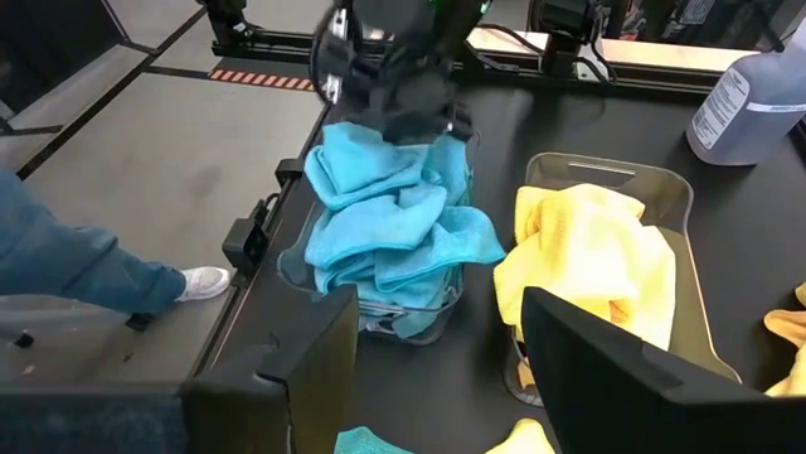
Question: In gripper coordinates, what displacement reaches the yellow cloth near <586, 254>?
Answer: 136 millimetres right; 77 millimetres down; 203 millimetres forward.

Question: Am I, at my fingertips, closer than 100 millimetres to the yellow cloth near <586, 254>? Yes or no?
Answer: No.

